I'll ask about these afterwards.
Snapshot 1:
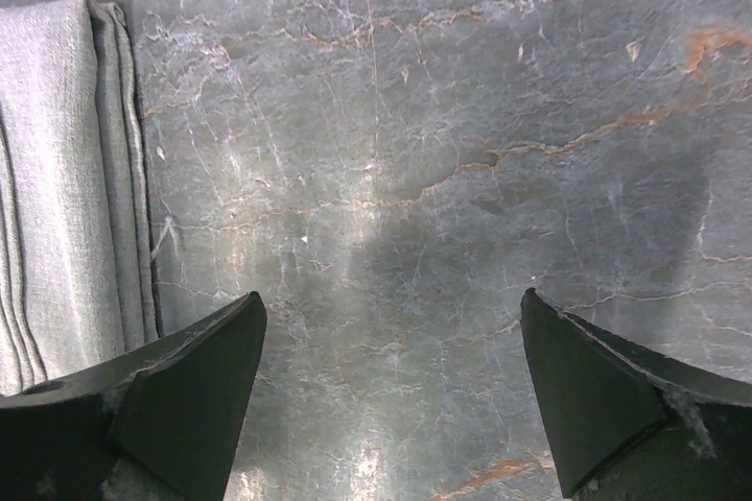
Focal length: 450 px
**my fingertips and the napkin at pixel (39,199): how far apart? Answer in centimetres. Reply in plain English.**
That's about 20.3 centimetres.

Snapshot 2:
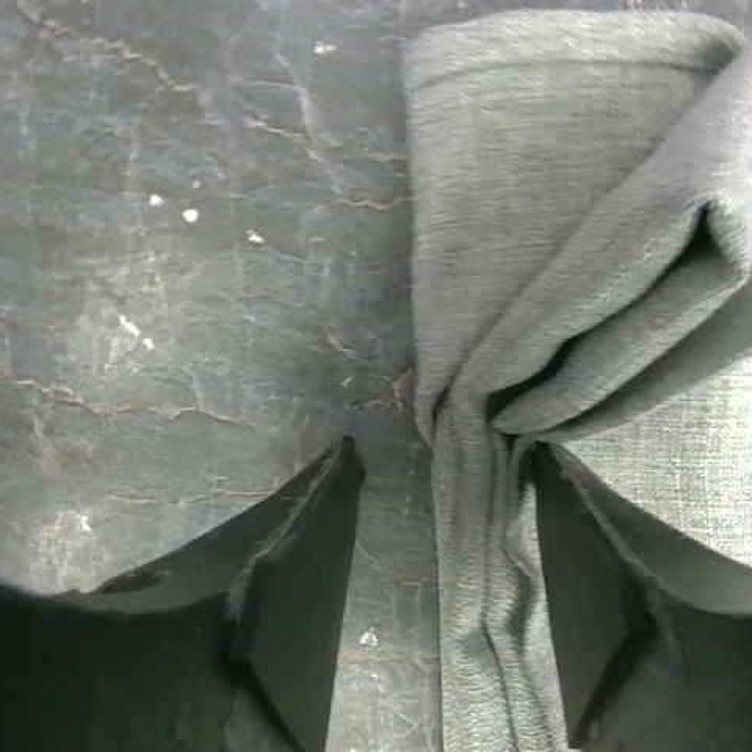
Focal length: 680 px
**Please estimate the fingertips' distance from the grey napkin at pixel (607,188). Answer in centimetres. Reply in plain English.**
approx 6.5 centimetres

